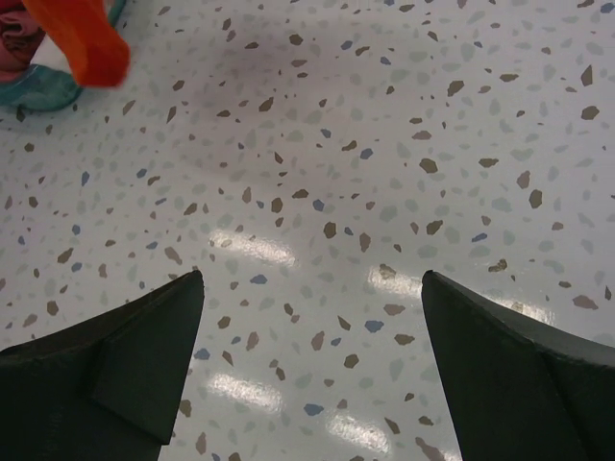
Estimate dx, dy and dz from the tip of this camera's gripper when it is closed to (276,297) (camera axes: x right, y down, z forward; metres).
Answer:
(-0.041, 0.049, 0.264)

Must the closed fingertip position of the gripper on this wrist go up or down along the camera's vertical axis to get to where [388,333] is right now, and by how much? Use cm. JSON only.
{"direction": "down", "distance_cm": 8.0}

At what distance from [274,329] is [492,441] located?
1.079ft

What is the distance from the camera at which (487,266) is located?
0.376 metres

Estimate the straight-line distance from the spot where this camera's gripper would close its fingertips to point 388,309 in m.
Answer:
0.255

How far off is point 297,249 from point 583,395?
368 mm

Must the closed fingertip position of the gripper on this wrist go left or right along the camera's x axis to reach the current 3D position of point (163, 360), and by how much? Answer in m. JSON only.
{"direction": "left", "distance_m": 0.043}

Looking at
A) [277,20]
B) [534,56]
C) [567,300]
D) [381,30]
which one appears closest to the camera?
[567,300]

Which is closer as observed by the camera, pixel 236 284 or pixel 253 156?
pixel 236 284

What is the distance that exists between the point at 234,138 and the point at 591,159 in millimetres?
399

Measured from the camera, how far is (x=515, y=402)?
0.265 feet

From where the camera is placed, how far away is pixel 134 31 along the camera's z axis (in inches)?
22.40

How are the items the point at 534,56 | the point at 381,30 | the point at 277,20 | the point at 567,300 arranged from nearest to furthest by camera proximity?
the point at 567,300 → the point at 534,56 → the point at 381,30 → the point at 277,20

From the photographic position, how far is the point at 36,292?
48.1cm

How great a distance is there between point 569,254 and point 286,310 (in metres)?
0.288

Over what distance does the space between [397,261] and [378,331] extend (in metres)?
0.075

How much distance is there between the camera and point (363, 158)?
435mm

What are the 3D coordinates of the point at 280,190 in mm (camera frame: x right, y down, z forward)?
(-41, -54, 446)

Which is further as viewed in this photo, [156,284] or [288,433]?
[156,284]

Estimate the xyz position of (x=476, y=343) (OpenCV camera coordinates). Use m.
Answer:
(0.043, 0.028, 0.100)

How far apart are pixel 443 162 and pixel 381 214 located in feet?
0.291

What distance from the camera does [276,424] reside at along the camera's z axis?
379 millimetres

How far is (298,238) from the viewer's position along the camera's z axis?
42.6 centimetres

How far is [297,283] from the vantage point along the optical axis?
0.413m

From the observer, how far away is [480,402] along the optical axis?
0.098m

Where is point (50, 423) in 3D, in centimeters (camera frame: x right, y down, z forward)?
(-4.6, 3.2, 6.5)
